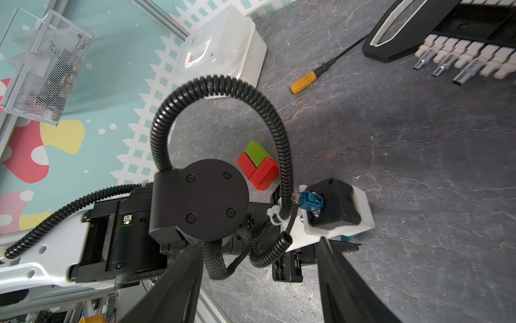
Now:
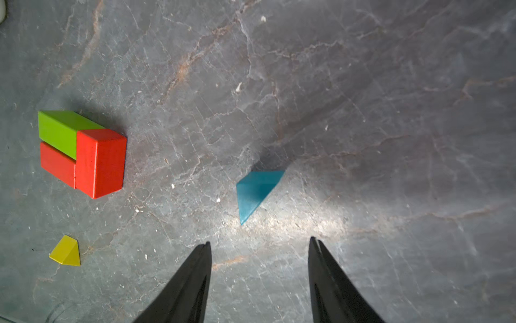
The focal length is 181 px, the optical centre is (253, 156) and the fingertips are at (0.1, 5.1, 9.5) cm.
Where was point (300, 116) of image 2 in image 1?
[389, 208]
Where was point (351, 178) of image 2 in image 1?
[410, 258]
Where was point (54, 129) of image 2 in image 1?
[255, 150]
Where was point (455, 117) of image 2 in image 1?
[491, 257]
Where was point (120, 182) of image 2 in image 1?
[266, 187]
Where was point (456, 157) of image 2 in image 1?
[486, 281]
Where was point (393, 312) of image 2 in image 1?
out of view
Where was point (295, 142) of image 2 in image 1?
[380, 220]
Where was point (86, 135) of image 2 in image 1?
[269, 160]
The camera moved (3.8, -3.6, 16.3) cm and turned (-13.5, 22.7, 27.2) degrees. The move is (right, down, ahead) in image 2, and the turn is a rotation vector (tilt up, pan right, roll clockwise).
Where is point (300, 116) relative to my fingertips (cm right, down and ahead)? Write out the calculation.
Match in image 1: (389, 208)
Lens distortion: small
Without the rotation = (389, 208) rotated by (13.5, -22.7, -27.2) degrees = (298, 120)
Parallax in y = 120 − 116 = 4 px, too small to triangulate
Depth by eye ≈ 13.4 cm
Right of the camera ≈ 3.5 cm
Down from the camera ≈ -2.8 cm
Offset = (right, down, depth) − fingertips = (3.5, -2.8, 13.4) − (0.1, 5.1, 9.5) = (3.4, -7.9, 3.9) cm
If I closed now, would that point be between the fingertips? no
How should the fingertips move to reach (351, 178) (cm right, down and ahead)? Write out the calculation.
Match in image 1: (410, 258)
Lens distortion: small, but non-square pixels can throw off triangulation
Depth by eye ≈ 13.0 cm
Right of the camera = (x − centre x) × depth ÷ focal length = (351 − 253) × 13.0 ÷ 181 = 7.0 cm
Down from the camera = (y − centre y) × depth ÷ focal length = (178 − 156) × 13.0 ÷ 181 = 1.6 cm
Offset = (right, down, depth) − fingertips = (7.0, 1.6, 13.0) − (0.1, 5.1, 9.5) = (6.9, -3.5, 3.5) cm
If I closed now, would that point be between the fingertips? no
